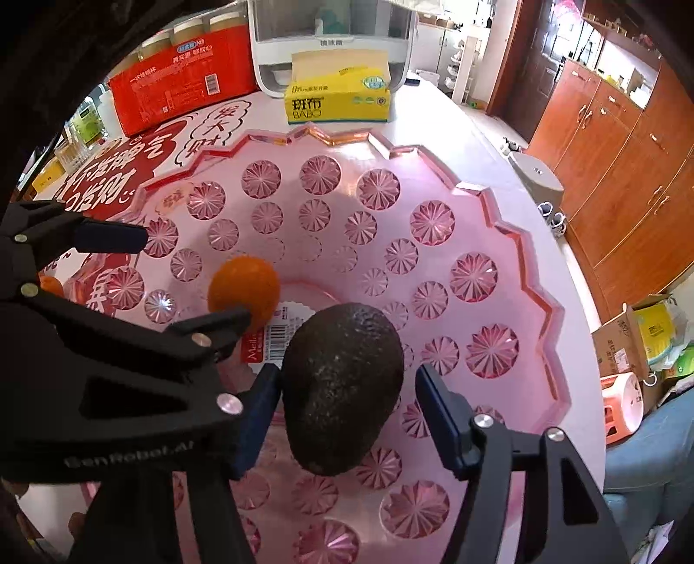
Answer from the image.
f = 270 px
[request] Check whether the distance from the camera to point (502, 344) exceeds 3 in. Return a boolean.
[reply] True
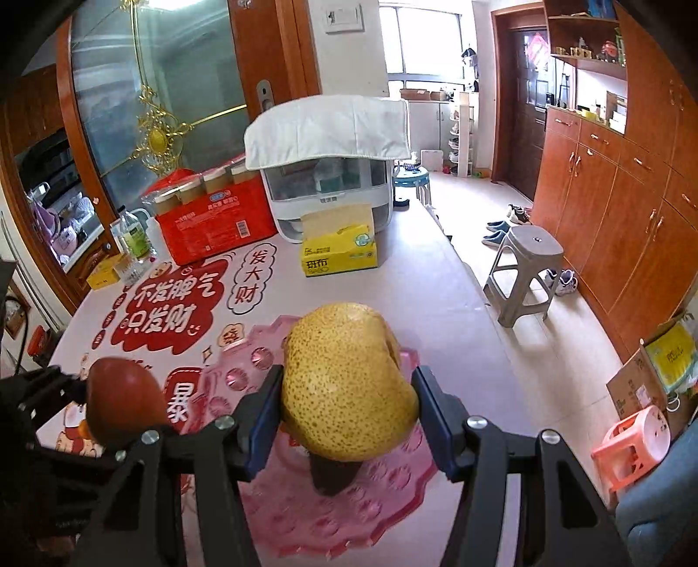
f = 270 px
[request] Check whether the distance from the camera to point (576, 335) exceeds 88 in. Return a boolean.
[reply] False
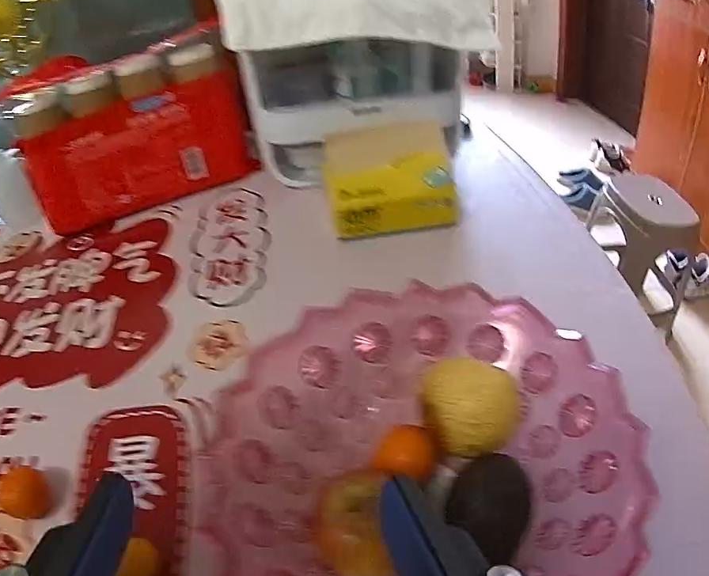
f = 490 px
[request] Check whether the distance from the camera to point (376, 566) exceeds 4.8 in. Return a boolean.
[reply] True
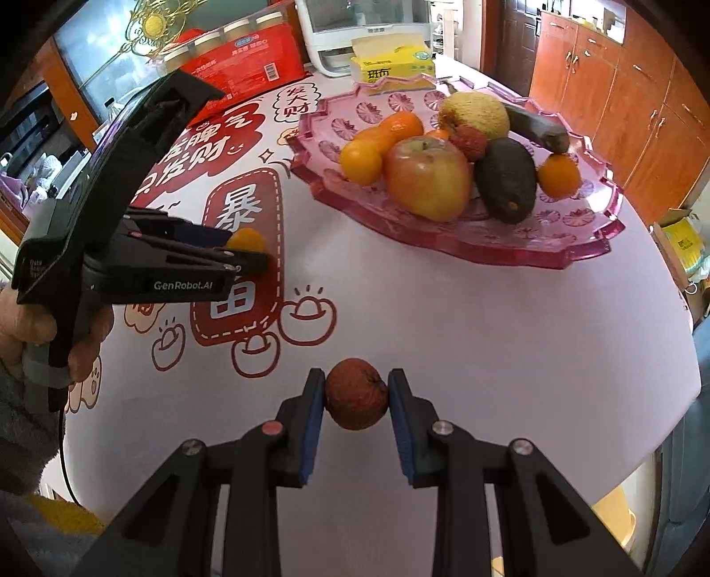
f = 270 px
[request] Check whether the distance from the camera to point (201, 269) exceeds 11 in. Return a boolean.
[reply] False
